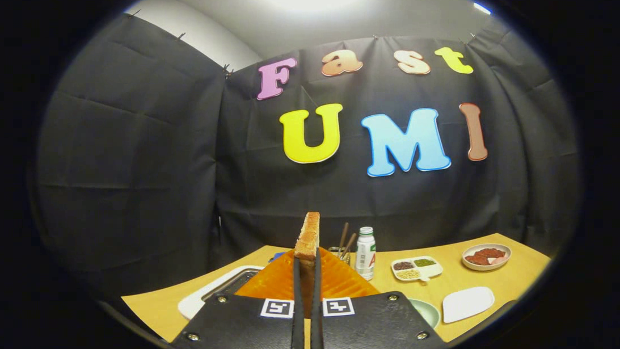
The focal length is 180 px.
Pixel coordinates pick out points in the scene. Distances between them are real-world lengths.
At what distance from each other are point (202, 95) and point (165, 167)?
1.673 ft

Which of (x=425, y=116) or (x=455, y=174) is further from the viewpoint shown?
(x=425, y=116)

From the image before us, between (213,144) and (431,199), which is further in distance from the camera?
(213,144)

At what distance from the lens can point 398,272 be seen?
440 millimetres

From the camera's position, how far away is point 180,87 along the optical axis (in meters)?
0.654

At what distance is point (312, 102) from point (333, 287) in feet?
2.859

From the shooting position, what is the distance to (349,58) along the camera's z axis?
0.768 metres

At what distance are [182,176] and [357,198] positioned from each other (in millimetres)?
812

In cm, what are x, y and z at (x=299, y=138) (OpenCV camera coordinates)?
(-4.9, -19.0, 81.9)

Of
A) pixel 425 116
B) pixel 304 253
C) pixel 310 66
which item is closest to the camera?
pixel 304 253

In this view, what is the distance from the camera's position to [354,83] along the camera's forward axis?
0.752m

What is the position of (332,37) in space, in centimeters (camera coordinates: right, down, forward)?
(23.8, -161.6, 133.1)

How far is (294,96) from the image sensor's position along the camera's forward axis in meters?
0.853

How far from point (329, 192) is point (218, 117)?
81.6 cm

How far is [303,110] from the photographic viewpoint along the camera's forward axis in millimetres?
828

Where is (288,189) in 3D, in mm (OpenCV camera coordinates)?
(-97, 76, 820)

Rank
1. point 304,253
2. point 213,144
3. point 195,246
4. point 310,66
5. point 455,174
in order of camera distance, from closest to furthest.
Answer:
point 304,253 < point 455,174 < point 195,246 < point 310,66 < point 213,144

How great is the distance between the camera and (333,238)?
0.738 meters

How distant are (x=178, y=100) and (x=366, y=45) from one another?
1.070m

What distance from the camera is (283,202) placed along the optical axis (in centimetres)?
82.2

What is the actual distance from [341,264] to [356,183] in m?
0.637

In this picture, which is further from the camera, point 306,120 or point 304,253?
point 306,120

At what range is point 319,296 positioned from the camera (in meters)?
0.074
